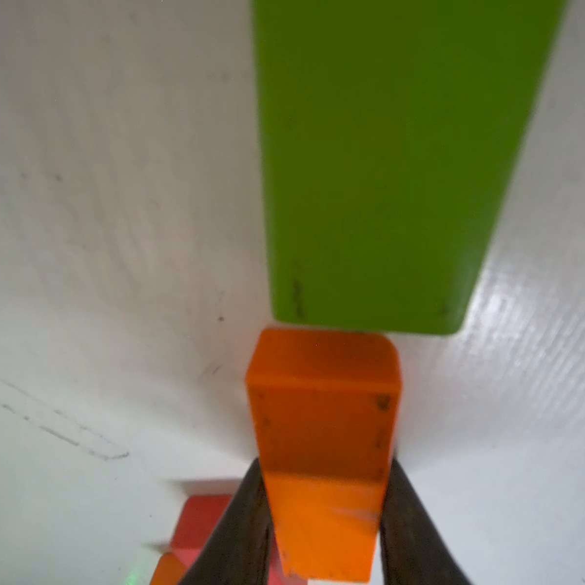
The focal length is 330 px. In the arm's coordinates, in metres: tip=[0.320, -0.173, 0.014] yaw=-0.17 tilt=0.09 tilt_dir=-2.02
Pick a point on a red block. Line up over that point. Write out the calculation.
Red block: at (203, 510)
Where the gripper would land: (326, 476)
Gap right in the image ≈ -0.041 m
Gap up in the image ≈ -0.020 m
Image right, in the arm's axes = (cos(yaw), sin(yaw)) = (cos(-0.17), sin(-0.17)) = (0.986, -0.169)
Image up, in the arm's axes = (-sin(yaw), cos(yaw)) = (0.169, 0.986)
Move = gap right × image right + gap up × image up = -0.041 × (0.986, -0.169) + (-0.020) × (0.169, 0.986) = (-0.044, -0.013) m
Goal = tip + move = (0.320, -0.173) + (-0.044, -0.013) = (0.276, -0.186) m
Length of the move = √((-0.044)² + (-0.013)²) = 0.046 m
Already lined up (within 0.02 m)? 0.046 ≥ 0.02, so no
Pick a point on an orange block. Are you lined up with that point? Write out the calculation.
Orange block: at (313, 445)
Where the gripper would land: (326, 476)
Gap right in the image ≈ -0.003 m
Gap up in the image ≈ 0.030 m
Image right, in the arm's axes = (cos(yaw), sin(yaw)) = (cos(-0.17), sin(-0.17)) = (0.986, -0.169)
Image up, in the arm's axes = (-sin(yaw), cos(yaw)) = (0.169, 0.986)
Move = gap right × image right + gap up × image up = -0.003 × (0.986, -0.169) + 0.030 × (0.169, 0.986) = (0.002, 0.030) m
Goal = tip + move = (0.320, -0.173) + (0.002, 0.030) = (0.322, -0.143) m
Length of the move = √(0.002² + 0.030²) = 0.030 m
Lined up (within 0.02 m)? 0.030 ≥ 0.02, so no
